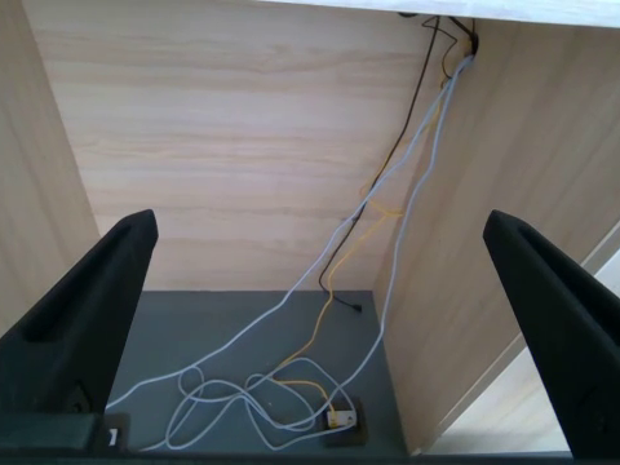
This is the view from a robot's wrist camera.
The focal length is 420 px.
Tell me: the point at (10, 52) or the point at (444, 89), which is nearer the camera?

The point at (10, 52).

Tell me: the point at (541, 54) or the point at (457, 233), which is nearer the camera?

The point at (541, 54).

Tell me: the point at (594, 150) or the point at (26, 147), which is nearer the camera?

The point at (594, 150).

